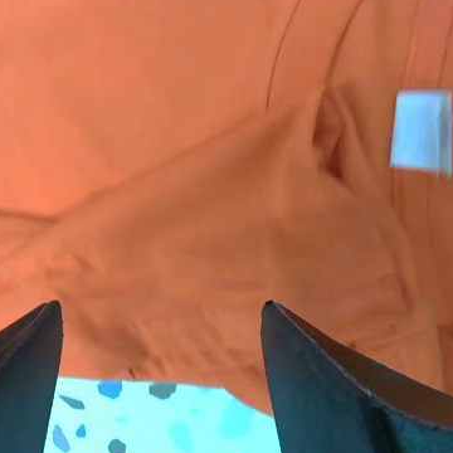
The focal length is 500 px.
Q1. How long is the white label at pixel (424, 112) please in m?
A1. 0.028 meters

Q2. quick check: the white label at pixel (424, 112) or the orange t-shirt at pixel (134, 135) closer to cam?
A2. The white label

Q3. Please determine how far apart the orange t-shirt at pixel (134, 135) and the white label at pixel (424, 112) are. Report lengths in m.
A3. 0.116 meters

